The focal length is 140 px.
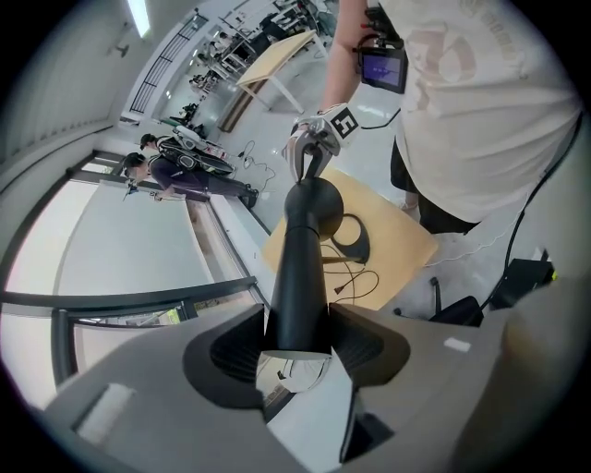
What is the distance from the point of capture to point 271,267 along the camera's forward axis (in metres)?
0.768

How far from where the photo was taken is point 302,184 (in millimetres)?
296

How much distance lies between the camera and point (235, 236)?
1592 mm

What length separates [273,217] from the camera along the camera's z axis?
6.014 feet

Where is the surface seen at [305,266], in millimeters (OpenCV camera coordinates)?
(8, 26, 113)

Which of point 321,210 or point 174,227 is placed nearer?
point 321,210

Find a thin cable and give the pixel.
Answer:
(352, 279)

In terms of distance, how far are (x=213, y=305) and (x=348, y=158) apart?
75.19 inches

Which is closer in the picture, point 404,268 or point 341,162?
point 404,268

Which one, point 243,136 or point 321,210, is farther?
point 243,136

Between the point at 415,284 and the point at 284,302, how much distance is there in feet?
4.430

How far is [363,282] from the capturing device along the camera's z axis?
1.627 feet

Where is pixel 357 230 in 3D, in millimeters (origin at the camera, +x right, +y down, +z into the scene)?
(249, -19, 524)

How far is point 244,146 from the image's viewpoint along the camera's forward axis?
2.347m

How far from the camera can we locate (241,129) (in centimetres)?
249.4

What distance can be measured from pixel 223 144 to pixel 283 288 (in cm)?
403.4

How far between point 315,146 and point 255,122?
2941 millimetres

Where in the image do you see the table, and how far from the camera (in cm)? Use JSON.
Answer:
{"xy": [398, 249], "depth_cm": 43.6}

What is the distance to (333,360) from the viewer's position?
2.476 ft
